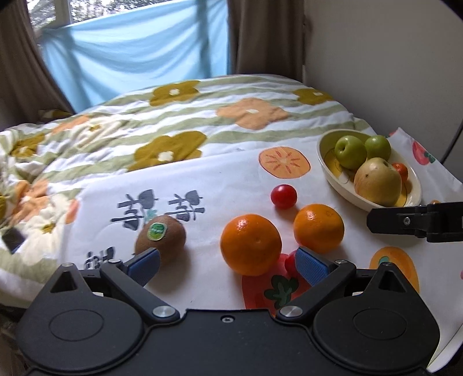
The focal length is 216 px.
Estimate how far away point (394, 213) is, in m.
0.119
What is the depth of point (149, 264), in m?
0.123
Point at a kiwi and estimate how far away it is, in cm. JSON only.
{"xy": [161, 239], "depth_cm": 20.9}
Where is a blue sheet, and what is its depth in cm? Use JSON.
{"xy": [139, 61], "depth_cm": 116.3}
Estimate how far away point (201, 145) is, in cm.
68.0
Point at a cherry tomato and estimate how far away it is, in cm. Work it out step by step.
Pixel: (284, 196)
Endpoints: (272, 203), (296, 190)
Size in pixels = sqrt((296 - 272)^2 + (203 - 190)^2) = 27 px
Physical size ≈ 3.5 cm
Depth = focal length * physical size / size in pixels = 216 * 3.5 / 27 = 28.0 cm
